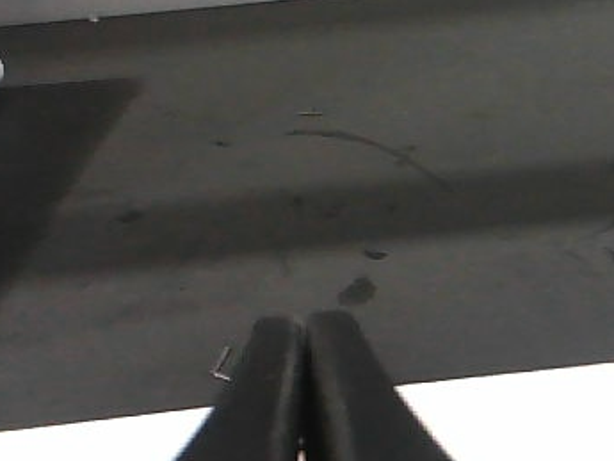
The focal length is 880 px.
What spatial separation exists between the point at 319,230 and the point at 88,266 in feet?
0.430

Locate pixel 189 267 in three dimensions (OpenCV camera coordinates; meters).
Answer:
(-0.064, 0.020, 0.477)

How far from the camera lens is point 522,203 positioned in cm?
51.2

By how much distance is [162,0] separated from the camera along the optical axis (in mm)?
973

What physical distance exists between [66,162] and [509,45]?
1.326ft

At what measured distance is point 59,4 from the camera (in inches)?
38.10

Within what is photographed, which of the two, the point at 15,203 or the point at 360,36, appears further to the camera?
the point at 360,36

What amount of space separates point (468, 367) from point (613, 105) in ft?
1.070

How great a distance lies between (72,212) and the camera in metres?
0.544

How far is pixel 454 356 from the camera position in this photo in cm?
39.3

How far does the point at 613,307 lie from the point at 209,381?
19.1 cm

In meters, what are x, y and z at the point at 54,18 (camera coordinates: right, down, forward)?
(-0.288, -0.241, 0.976)

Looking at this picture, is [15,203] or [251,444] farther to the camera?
[15,203]

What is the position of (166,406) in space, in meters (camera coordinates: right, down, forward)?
(-0.060, 0.075, 0.379)

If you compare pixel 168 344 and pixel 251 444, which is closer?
pixel 251 444

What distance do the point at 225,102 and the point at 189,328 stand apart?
0.316m

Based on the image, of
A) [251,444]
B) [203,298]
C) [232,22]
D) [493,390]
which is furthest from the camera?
[232,22]

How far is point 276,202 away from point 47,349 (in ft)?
0.567

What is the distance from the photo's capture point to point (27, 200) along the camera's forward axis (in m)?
0.565

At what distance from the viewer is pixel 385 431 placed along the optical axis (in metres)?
0.087

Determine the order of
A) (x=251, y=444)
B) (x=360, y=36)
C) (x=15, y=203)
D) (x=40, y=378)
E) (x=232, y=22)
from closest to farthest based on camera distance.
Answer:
(x=251, y=444) < (x=40, y=378) < (x=15, y=203) < (x=360, y=36) < (x=232, y=22)

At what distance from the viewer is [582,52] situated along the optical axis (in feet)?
2.437

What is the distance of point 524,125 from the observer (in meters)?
0.615
